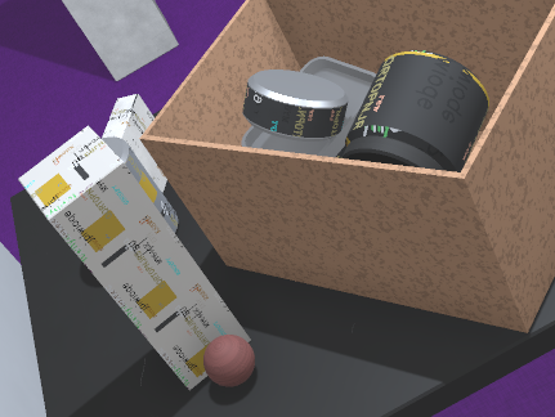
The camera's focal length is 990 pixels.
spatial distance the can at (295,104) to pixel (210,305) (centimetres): 18
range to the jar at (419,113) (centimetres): 72
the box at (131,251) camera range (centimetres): 75
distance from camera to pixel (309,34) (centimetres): 92
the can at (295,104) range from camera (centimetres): 79
